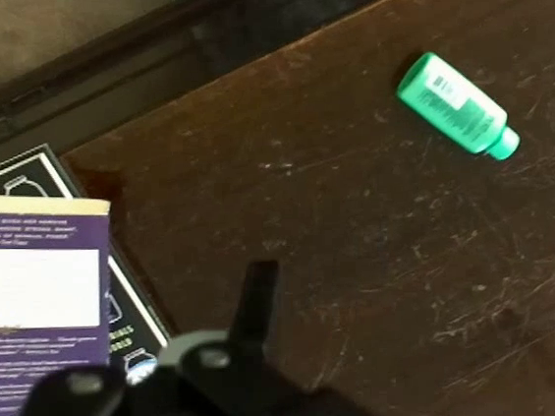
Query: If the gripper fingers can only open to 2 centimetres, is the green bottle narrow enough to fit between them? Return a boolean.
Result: false
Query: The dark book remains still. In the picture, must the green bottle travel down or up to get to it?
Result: down
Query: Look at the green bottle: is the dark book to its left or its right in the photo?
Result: left
